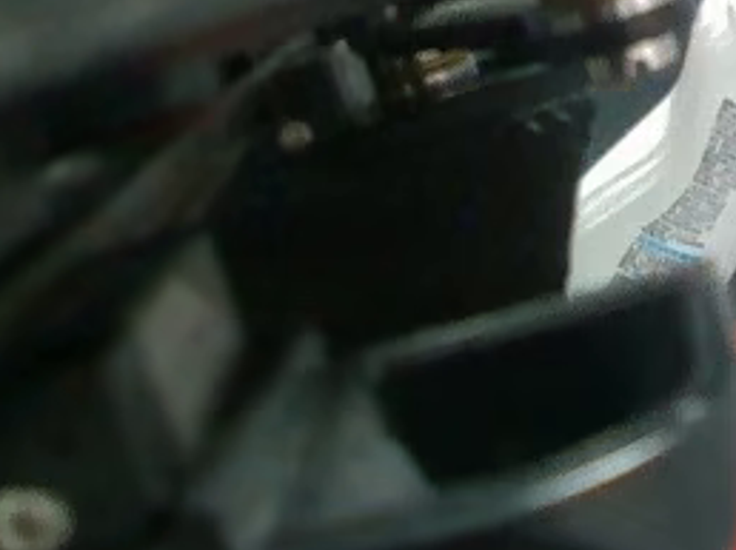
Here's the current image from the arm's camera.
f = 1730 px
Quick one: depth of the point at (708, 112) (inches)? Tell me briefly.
Along the camera's viewing axis, the point at (708, 112) is 16.3 in out.
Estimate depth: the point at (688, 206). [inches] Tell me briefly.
The point at (688, 206) is at a depth of 17.2 in.
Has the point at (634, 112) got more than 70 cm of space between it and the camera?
no
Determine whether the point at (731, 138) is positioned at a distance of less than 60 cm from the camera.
yes
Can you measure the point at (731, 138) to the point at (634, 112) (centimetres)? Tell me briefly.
The distance from the point at (731, 138) to the point at (634, 112) is 13.4 cm.
